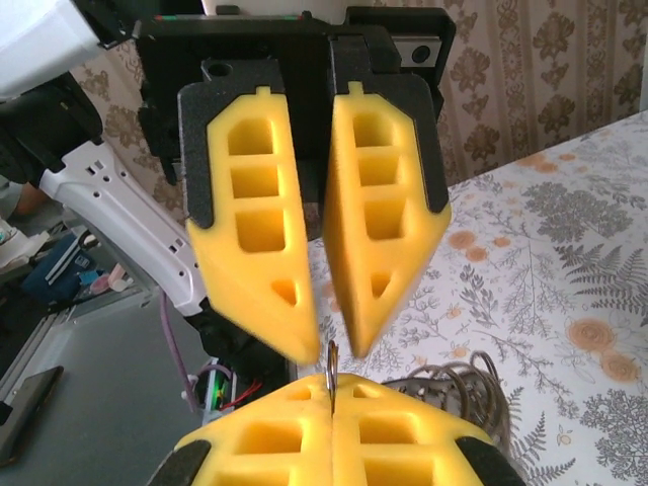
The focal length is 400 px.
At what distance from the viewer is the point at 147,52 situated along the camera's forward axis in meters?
0.107

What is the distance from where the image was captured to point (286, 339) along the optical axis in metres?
0.085

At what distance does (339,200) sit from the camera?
0.103 m

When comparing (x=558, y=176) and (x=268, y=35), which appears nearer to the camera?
(x=268, y=35)

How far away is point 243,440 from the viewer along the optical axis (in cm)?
6.7

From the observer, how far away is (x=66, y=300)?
34.72 inches

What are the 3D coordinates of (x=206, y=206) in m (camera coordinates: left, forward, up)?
(0.027, 0.088, 0.008)

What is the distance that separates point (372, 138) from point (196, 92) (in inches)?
1.85

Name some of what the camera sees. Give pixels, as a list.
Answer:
- keyring [331,362]

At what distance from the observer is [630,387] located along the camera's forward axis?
0.351m

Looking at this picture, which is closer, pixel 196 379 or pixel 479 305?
pixel 479 305

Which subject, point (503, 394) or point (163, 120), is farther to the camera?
point (503, 394)

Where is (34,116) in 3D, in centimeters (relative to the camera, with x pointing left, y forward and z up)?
(25.9, 34.7, 11.2)

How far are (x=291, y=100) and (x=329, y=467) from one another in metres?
0.103

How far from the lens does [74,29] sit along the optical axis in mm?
219

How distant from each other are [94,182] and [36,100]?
8.2cm

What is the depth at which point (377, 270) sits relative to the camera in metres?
0.092

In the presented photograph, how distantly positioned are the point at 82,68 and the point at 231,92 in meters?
0.644
